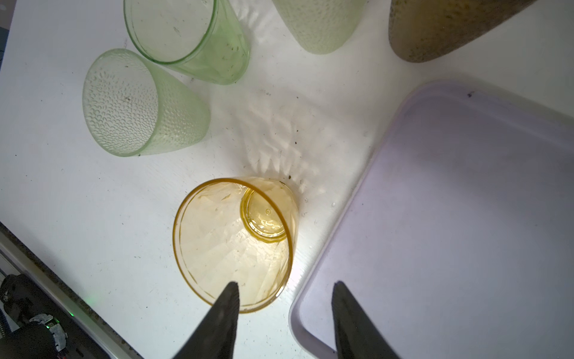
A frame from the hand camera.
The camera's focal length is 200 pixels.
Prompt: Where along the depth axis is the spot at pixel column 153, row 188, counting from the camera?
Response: 0.246 m

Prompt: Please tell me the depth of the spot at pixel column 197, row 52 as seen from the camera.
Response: 0.135 m

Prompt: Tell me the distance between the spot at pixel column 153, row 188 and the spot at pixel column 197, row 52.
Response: 0.178 m

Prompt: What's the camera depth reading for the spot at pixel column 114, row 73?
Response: 0.163 m

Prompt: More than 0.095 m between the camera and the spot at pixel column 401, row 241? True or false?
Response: true

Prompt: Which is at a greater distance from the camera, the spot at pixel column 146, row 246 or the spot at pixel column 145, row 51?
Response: the spot at pixel column 146, row 246

